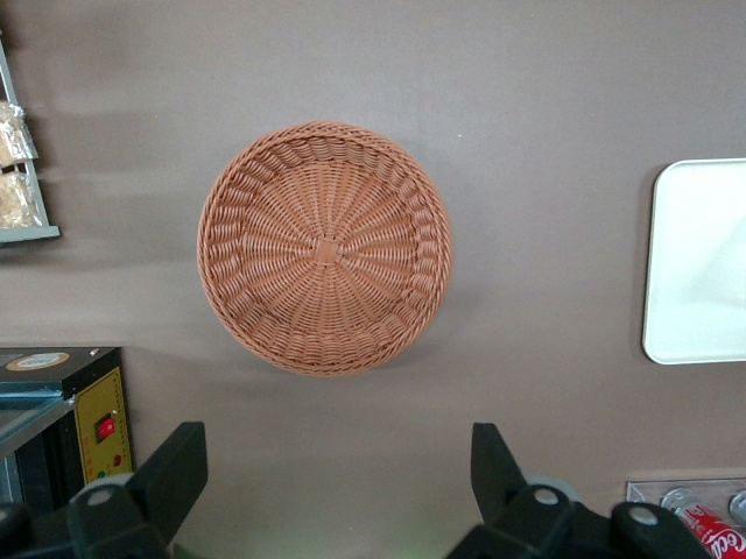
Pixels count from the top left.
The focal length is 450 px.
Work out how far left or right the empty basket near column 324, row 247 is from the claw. From here, 49 millimeters left.
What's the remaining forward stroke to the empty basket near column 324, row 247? That'd be 408 millimeters.
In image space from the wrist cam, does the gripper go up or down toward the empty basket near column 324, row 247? In the picture, up.
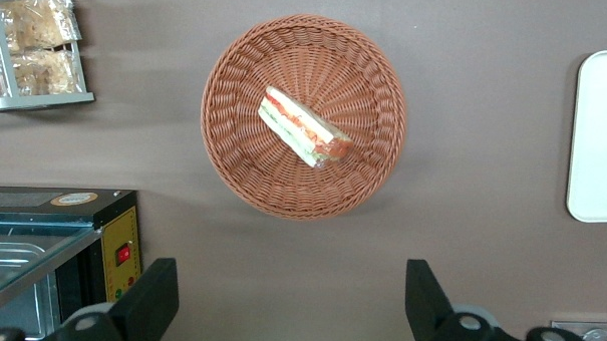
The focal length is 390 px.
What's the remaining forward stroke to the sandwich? That'd be 351 millimeters.
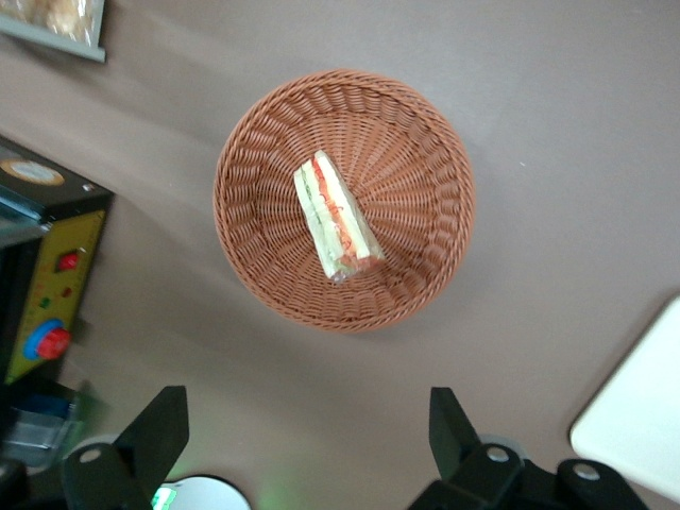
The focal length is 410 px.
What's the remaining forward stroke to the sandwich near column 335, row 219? That'd be 271 millimeters.
